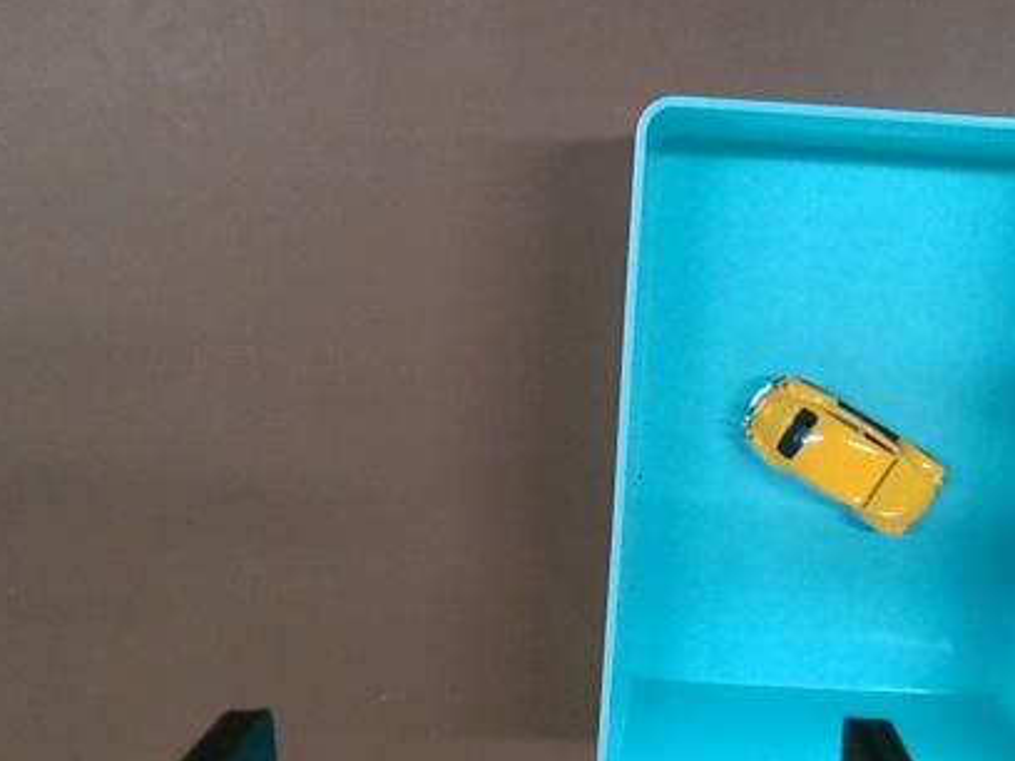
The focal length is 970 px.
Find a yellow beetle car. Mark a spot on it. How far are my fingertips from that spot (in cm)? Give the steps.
Where the fingertips would meet: at (567, 739), depth ≈ 16.4 cm
Yellow beetle car: at (819, 441), depth ≈ 47.5 cm
Ahead = object depth - fingertip depth = 47.5 - 16.4 = 31.1 cm
Right of the fingertips ≈ 10.4 cm
Down from the fingertips ≈ -3.4 cm
Total distance = √(ahead² + right² + down²) = √(31.1² + 10.4² + (-3.4)²) = 33.0 cm
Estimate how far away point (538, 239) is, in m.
0.490
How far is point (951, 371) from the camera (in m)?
0.503
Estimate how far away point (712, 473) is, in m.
0.516
